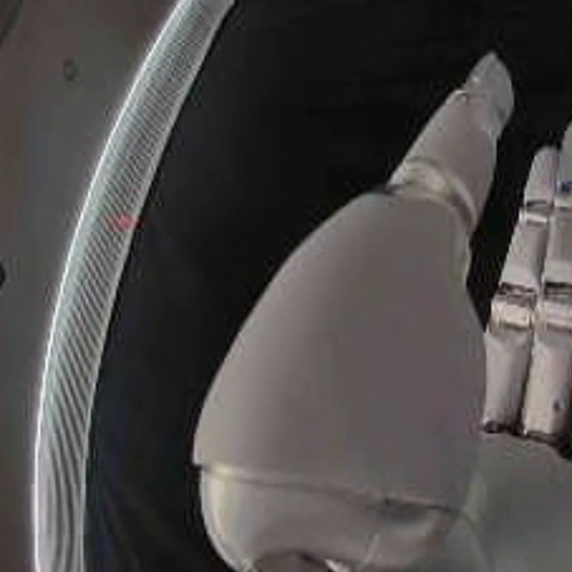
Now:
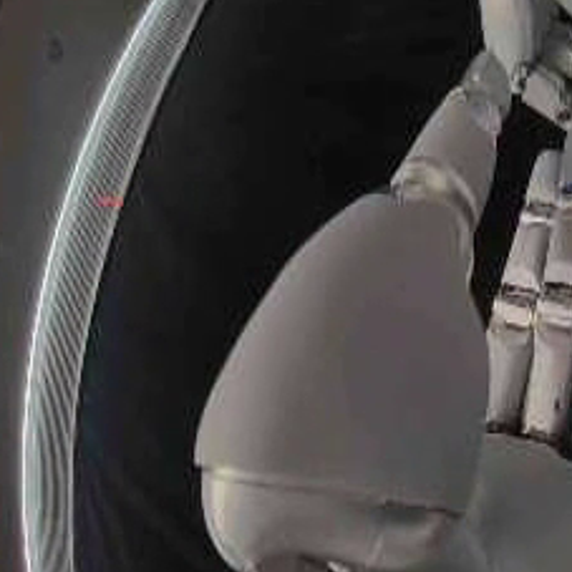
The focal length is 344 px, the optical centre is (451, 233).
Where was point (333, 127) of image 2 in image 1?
[351, 153]
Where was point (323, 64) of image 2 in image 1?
[339, 89]
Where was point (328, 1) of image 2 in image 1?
[343, 25]
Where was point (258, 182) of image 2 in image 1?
[275, 208]
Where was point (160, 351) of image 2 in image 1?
[174, 376]
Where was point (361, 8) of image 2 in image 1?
[376, 33]
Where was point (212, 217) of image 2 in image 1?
[228, 243]
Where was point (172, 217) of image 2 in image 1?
[187, 242]
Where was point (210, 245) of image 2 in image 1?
[226, 271]
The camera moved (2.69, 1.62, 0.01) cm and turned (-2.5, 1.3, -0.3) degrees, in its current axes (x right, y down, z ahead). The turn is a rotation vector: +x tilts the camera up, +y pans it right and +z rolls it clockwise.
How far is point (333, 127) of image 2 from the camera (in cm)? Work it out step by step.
Same point in image 1: (351, 153)
Lens distortion: too large to triangulate
Estimated depth: about 83.1 cm
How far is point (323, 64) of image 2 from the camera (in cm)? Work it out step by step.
Same point in image 1: (339, 89)
Lens distortion: too large to triangulate
Estimated depth: about 90.6 cm
